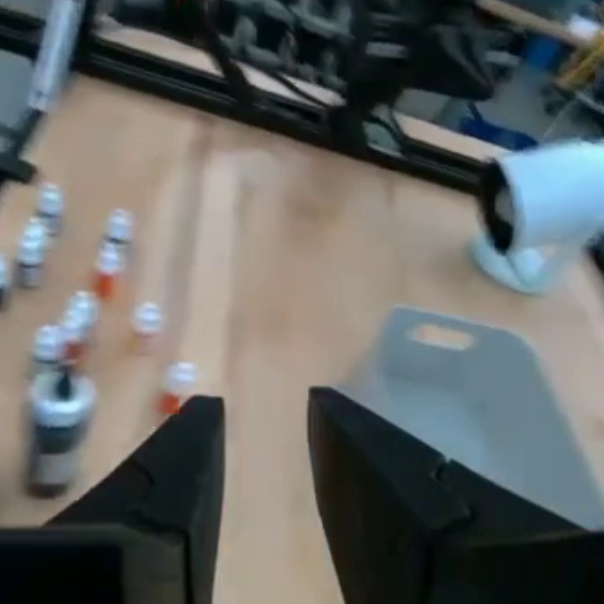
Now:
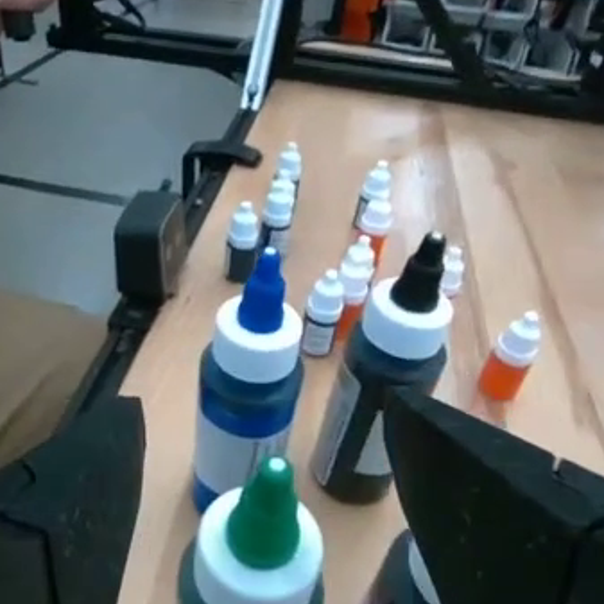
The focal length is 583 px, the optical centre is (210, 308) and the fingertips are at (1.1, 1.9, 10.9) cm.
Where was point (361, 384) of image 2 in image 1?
[36, 436]
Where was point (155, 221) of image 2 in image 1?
out of view
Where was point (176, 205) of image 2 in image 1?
out of view
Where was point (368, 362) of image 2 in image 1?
[39, 425]
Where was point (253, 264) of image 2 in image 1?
[5, 296]
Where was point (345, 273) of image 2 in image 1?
[68, 319]
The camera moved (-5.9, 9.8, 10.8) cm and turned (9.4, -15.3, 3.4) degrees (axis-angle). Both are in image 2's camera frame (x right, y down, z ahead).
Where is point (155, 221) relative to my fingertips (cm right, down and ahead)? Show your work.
Same point in image 1: out of view, so can't triangulate
Depth ≈ 30.8 cm
Right of the camera = (x − centre x) × depth ÷ focal length = (155 − 210) × 30.8 ÷ 583 = -2.9 cm
Down from the camera = (y − centre y) × depth ÷ focal length = (221 − 308) × 30.8 ÷ 583 = -4.6 cm
From the fingertips = (right, down, depth) − fingertips = (-2.9, -4.6, 30.8) − (1.1, 1.9, 10.9) = (-4.0, -6.5, 19.9) cm
Between the fingers? no
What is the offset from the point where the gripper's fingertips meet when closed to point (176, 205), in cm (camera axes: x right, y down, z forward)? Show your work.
Same point in image 1: out of view, so can't triangulate
Depth ≈ 32.4 cm
Right of the camera = (x − centre x) × depth ÷ focal length = (176 − 210) × 32.4 ÷ 583 = -1.9 cm
Down from the camera = (y − centre y) × depth ÷ focal length = (205 − 308) × 32.4 ÷ 583 = -5.7 cm
From the fingertips = (right, down, depth) − fingertips = (-1.9, -5.7, 32.4) − (1.1, 1.9, 10.9) = (-3.0, -7.6, 21.5) cm
Between the fingers? no
